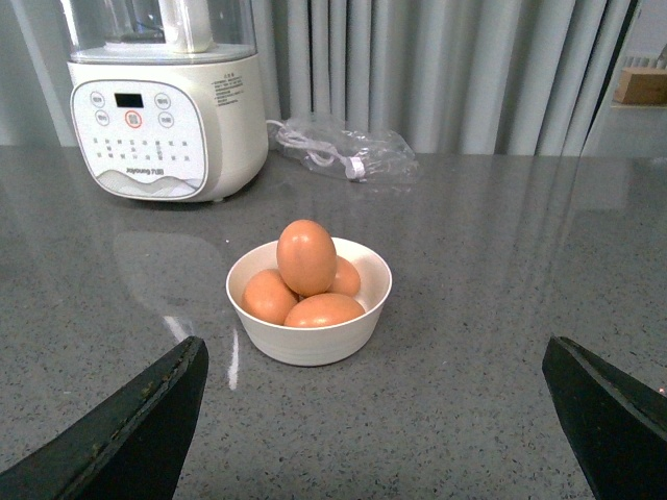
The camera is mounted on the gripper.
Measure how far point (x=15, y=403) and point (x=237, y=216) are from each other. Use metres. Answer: ~0.290 m
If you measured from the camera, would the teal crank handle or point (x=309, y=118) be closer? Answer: I can't see the teal crank handle here.
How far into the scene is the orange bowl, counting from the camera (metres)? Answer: The camera can't see the orange bowl from here.
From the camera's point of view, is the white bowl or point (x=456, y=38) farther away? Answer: point (x=456, y=38)
